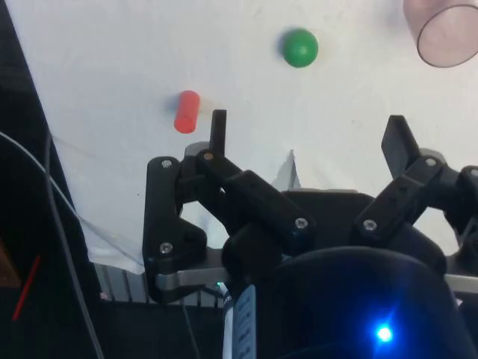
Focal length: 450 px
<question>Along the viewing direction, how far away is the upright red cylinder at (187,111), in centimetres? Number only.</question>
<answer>59.9</answer>
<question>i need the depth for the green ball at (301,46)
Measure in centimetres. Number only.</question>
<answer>53.7</answer>
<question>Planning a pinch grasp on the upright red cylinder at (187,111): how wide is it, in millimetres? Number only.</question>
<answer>31</answer>
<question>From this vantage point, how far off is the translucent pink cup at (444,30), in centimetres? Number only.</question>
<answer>45.3</answer>
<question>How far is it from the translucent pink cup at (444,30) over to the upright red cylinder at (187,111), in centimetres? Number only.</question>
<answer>31.3</answer>
